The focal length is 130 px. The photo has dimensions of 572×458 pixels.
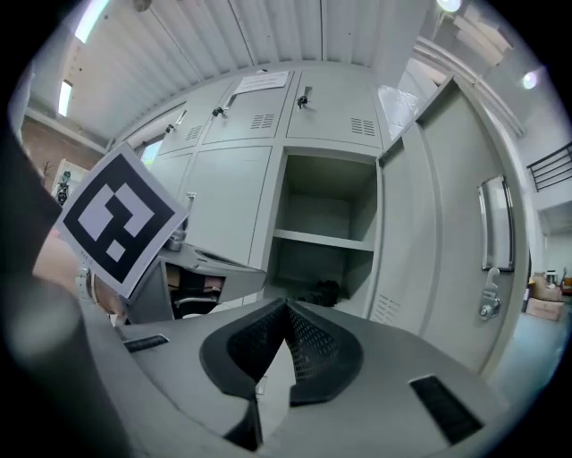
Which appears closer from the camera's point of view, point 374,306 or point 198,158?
point 374,306

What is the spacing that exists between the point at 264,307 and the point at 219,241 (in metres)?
0.261

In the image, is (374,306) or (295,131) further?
(295,131)

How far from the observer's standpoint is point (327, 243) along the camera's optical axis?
31.9 centimetres

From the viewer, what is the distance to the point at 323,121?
1.006 feet

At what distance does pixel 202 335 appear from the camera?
0.048 m

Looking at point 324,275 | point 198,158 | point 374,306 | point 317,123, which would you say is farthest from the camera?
point 324,275

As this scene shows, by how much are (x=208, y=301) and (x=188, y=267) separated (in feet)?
0.126

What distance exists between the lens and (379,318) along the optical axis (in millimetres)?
203

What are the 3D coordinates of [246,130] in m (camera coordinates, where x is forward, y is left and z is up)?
(0.341, 0.116, 0.291)

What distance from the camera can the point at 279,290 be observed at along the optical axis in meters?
0.501

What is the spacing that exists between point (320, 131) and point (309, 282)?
0.626 meters

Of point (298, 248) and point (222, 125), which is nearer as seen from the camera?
point (222, 125)

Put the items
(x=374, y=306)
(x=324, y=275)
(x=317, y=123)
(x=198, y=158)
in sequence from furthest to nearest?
(x=324, y=275) → (x=198, y=158) → (x=317, y=123) → (x=374, y=306)

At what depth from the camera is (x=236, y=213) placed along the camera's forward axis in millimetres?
307

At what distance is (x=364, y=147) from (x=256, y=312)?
0.392 meters

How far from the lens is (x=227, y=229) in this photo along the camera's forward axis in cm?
30.6

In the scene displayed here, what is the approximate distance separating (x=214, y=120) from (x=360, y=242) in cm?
61.4

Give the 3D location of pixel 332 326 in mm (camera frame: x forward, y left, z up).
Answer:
(62, -26, -54)

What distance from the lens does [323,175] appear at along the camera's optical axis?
436mm

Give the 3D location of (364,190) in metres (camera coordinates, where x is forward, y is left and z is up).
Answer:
(0.473, -0.307, 0.149)

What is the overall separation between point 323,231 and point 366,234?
26.1 cm

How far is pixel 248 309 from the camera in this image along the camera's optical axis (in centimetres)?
8.6
